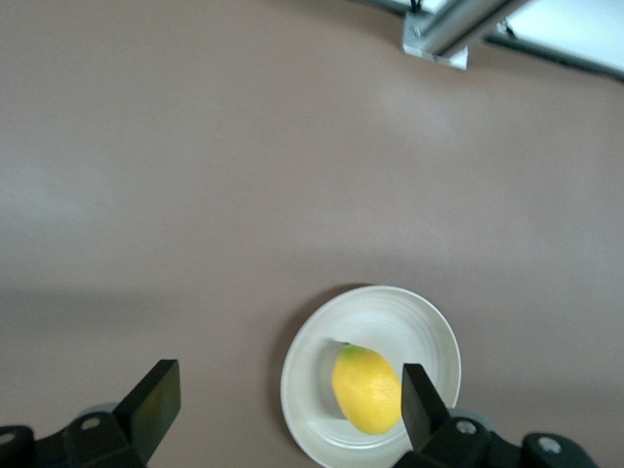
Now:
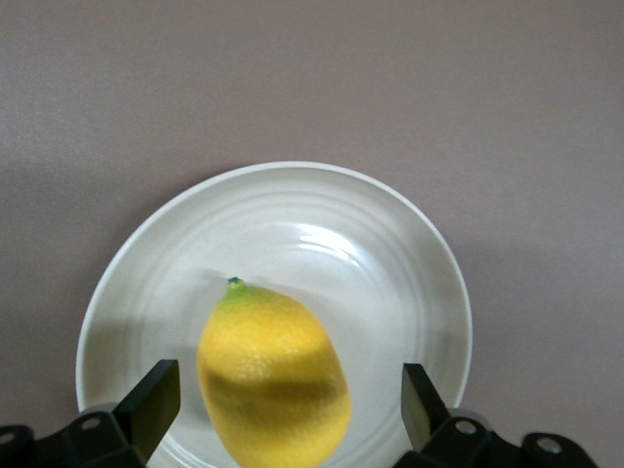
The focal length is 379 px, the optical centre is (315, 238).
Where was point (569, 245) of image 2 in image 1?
[517, 308]
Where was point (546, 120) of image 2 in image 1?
[496, 241]
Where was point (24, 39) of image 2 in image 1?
[247, 238]
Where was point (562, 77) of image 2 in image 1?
[503, 218]
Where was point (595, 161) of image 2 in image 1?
[527, 260]
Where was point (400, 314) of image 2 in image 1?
[423, 354]
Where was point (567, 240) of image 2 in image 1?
[515, 306]
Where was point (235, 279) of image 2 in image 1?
[347, 343]
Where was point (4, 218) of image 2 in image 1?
[237, 319]
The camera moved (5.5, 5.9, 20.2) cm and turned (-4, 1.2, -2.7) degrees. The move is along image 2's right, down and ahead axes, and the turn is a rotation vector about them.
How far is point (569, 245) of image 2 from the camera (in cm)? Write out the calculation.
Match in image 1: (517, 308)
Lens distortion: small
Corrected for the turn = (517, 308) rotated by (4, -1.2, 2.7) degrees = (502, 289)
Parallax in x = 502 - 569 = -67 px
Pixels from centre = 502 - 315 = 187 px
Depth = (focal length * move right - pixels from centre * move ahead) / parallax = (379 * 5.5 - 187 * 20.2) / (-67) = (2084.5 - 3777.4) / (-67) = -1692.9 / (-67) = 25.3 cm
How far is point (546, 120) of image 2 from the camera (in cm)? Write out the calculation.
Match in image 1: (496, 241)
Lens distortion: small
Corrected for the turn = (496, 241) rotated by (4, -1.2, 2.7) degrees = (487, 223)
Parallax in y = 223 - 120 = 103 px
Pixels from centre = 223 - 238 = -15 px
Depth = (focal length * move down - pixels from centre * move ahead) / parallax = (379 * 5.9 - (-15) * 20.2) / 103 = (2236.1 - (-303)) / 103 = 2539.1 / 103 = 24.7 cm
